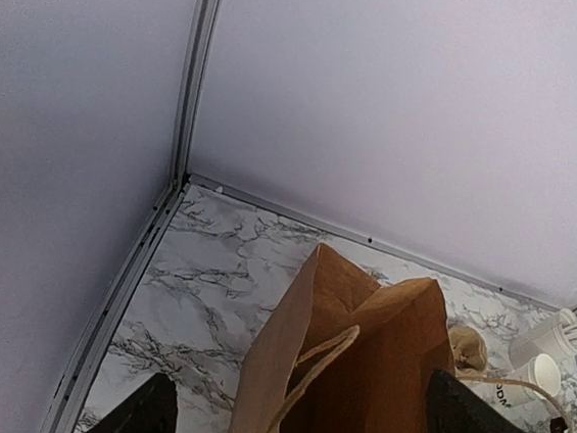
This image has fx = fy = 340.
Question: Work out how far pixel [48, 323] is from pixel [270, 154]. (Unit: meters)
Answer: 0.466 metres.

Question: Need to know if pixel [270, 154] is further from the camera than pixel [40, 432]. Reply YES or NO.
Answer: YES.

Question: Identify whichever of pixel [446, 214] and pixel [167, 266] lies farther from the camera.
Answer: Pixel [446, 214].

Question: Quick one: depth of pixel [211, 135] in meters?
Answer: 0.631 metres.

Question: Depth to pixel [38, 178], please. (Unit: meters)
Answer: 0.253 metres.

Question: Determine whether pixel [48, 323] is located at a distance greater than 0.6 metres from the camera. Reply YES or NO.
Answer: NO.

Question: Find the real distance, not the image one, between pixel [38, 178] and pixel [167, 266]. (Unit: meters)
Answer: 0.313 metres.

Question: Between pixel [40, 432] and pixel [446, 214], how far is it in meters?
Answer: 0.815 metres.

